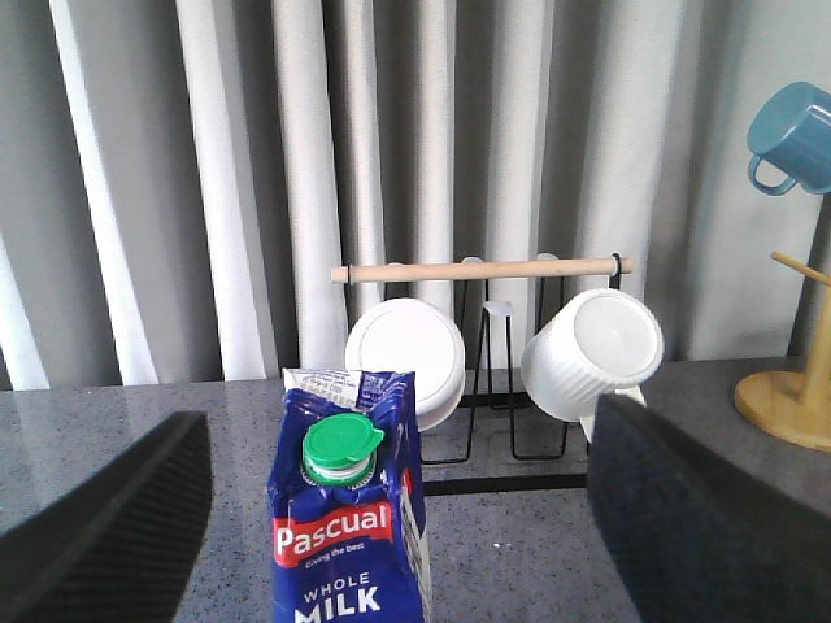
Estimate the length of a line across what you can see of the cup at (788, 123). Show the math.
Physical size ≈ 8.8 cm
Opposite edges: (788, 86), (788, 190)
Size in the image = 190 - 86 = 104 px
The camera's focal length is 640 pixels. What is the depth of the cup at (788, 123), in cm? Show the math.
Depth = focal length × physical size / size in the image = 640 × 8.8 / 104 = 54.2 cm
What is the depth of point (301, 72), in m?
0.56
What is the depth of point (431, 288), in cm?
64.2
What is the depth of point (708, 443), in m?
0.59
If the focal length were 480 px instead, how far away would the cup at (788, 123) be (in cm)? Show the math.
Depth = focal length × physical size / size in the image = 480 × 8.8 / 104 = 40.6 cm
